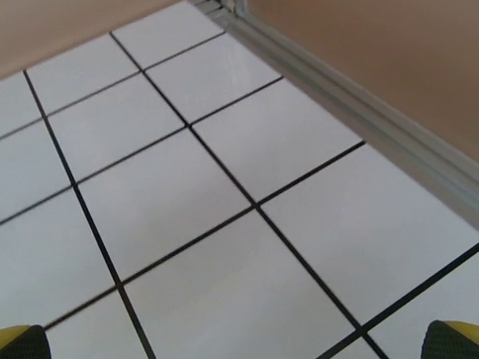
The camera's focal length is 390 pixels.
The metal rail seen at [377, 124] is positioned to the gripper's right.
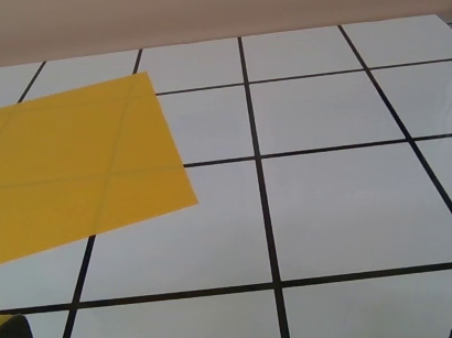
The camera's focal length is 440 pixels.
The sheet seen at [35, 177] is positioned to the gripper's left.
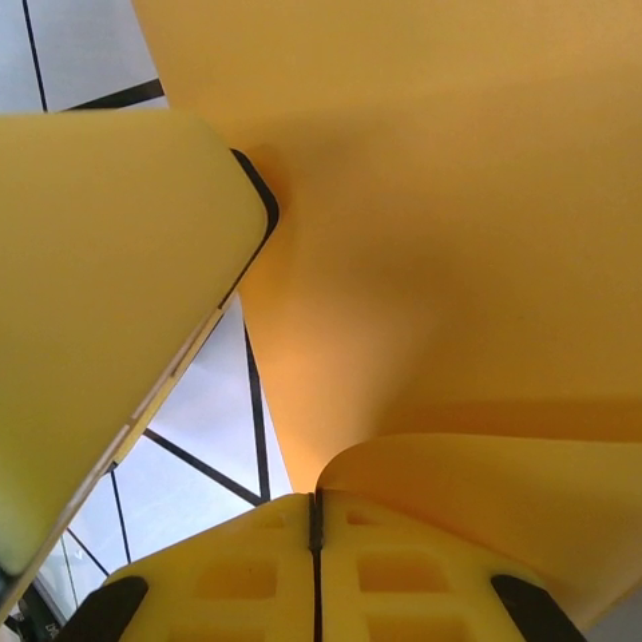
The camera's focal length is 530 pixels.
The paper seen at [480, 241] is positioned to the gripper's right.
